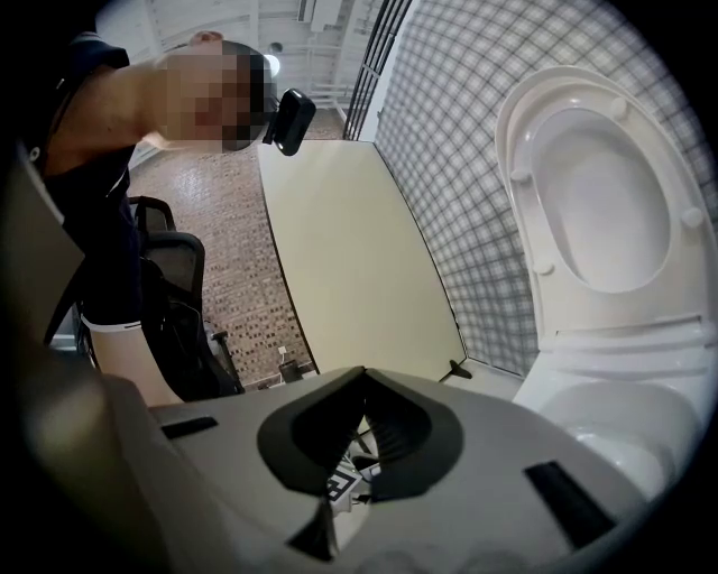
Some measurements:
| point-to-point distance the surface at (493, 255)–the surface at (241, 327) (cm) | 265 |
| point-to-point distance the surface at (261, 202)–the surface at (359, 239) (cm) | 243 |
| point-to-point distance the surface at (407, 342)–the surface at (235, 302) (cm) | 230 |
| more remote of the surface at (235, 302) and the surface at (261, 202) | surface at (261, 202) |
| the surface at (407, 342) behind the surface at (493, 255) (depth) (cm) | 28 |
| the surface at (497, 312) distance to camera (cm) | 65 |
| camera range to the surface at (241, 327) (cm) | 198 |
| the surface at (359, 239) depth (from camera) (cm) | 90 |
